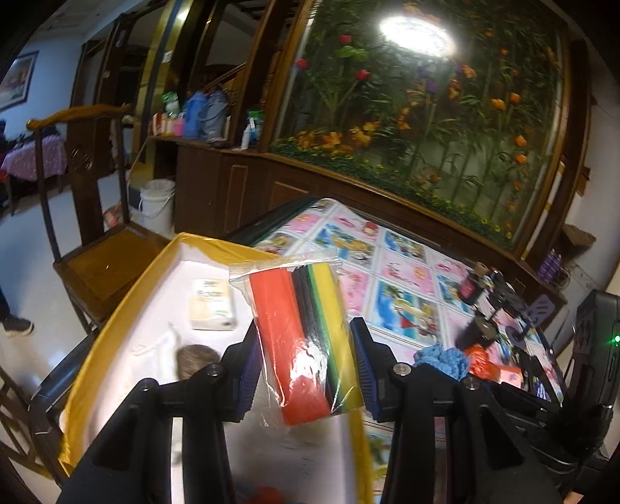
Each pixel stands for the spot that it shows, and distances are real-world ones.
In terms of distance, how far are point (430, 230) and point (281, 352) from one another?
1370 millimetres

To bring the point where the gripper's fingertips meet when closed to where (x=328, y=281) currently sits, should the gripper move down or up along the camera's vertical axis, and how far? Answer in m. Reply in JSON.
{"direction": "up", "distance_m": 0.024}

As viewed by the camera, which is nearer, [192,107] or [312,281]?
[312,281]

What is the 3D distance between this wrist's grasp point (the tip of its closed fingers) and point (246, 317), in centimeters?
15.7

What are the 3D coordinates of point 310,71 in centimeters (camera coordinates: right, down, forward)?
(0.8, -115.9, 111.8)

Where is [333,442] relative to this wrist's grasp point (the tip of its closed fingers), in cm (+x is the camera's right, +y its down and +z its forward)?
(2.3, 13.1, 4.0)

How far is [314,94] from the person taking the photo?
3.901 feet

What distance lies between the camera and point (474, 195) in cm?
117.5

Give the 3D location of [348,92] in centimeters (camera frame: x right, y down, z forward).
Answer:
(22.8, -97.9, 112.2)

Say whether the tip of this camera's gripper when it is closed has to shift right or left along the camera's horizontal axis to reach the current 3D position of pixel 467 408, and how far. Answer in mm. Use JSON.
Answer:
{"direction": "right", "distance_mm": 50}

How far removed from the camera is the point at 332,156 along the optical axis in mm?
1319

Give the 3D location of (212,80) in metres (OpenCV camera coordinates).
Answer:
(-0.804, -1.507, 1.452)

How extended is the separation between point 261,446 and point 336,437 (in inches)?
2.74

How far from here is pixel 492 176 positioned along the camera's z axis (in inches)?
42.46

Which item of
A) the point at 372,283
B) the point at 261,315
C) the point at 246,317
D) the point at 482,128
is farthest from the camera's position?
the point at 482,128

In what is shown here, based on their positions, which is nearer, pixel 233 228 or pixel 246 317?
pixel 246 317

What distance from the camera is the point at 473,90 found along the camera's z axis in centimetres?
84.7

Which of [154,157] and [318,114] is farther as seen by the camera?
[154,157]

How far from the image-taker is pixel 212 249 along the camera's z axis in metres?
0.307

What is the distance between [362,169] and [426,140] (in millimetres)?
434

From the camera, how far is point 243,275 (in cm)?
12.7

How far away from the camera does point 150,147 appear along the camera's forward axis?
1.487 m

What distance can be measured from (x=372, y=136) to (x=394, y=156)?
17.1cm

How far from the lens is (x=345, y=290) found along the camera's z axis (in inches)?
14.99

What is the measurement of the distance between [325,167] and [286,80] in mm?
627

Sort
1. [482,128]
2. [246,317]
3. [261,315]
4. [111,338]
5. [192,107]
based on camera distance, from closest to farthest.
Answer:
[261,315] < [111,338] < [246,317] < [482,128] < [192,107]

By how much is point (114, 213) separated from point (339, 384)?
7.276 ft
